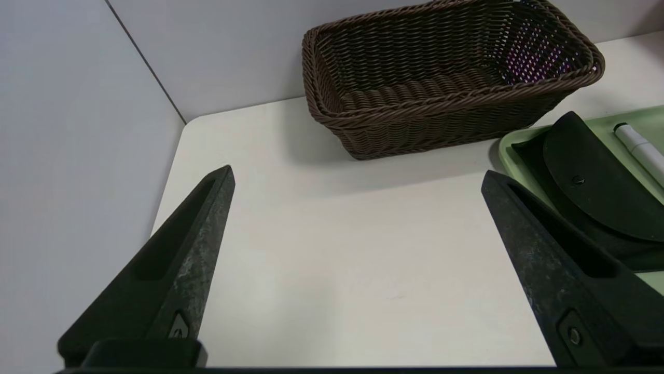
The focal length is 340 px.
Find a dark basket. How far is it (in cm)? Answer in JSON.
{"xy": [437, 74], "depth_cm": 48.9}
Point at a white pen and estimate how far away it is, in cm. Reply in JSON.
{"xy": [639, 147], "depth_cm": 35.2}
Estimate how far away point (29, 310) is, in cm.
25.9
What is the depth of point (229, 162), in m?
0.466
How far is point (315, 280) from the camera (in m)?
0.337
